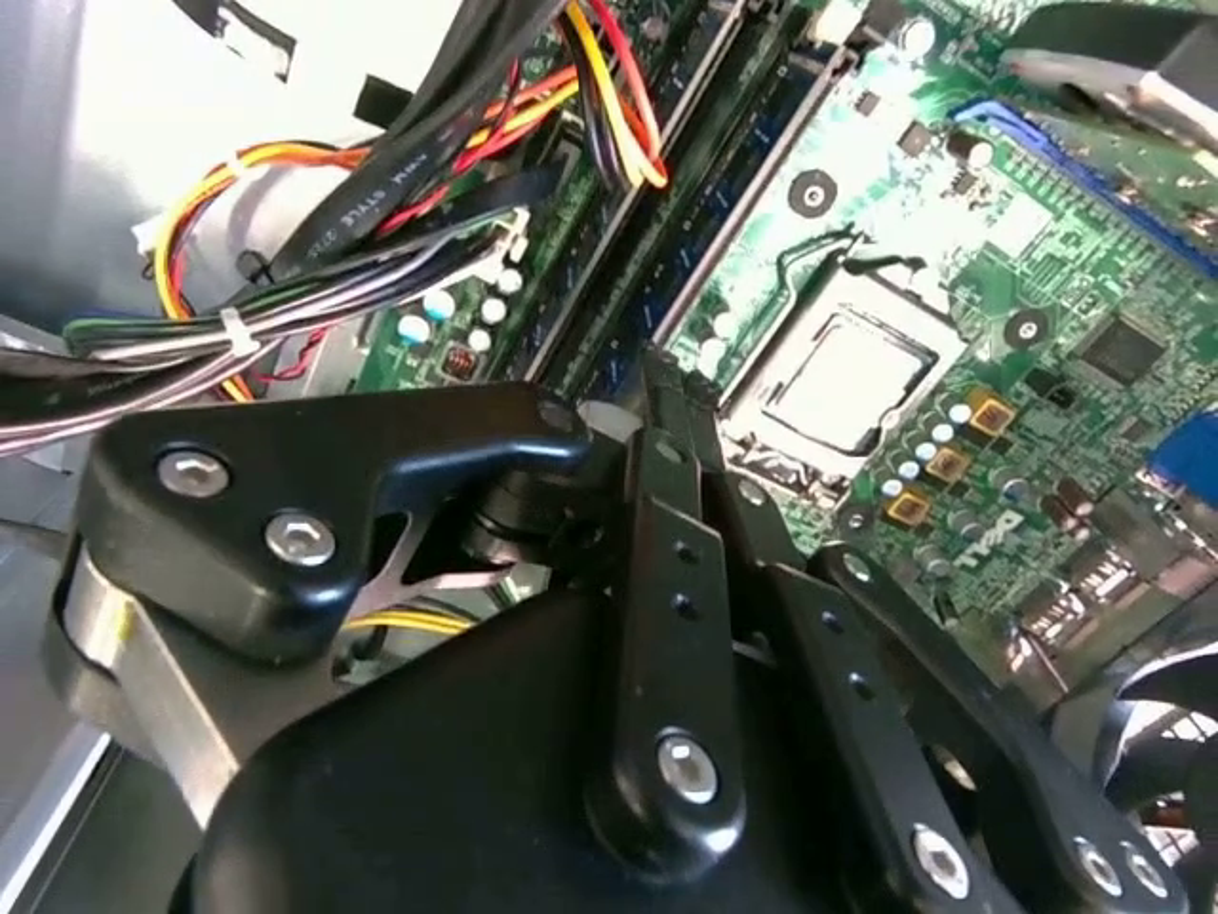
Compared with the black fan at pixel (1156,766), does the processor socket have more room between it and the photo's top edge? Return JSON. -> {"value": "no"}
Suppose the processor socket is pushed on its left side, camera view. Does it slide toward the black fan? Return JSON. -> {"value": "yes"}
To find the black fan in the image after spotting the processor socket, should I look left or right? Return JSON. -> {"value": "right"}
If the camera swivels sideways, in which direction, left or right, does the motherboard at pixel (927,248) get centred before it is lost? Return JSON. -> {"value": "right"}
